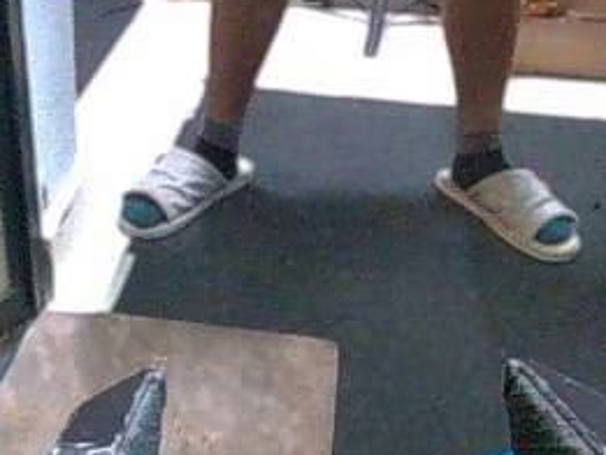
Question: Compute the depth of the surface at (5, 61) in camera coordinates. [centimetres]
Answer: 94.5 cm

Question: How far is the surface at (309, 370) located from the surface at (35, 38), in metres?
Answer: 0.471 m

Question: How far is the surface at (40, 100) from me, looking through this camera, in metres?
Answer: 1.045 m

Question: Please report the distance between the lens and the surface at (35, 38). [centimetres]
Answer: 102.1 cm

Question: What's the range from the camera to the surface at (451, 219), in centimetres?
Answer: 137.9 cm

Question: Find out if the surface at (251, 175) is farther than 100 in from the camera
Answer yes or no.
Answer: no

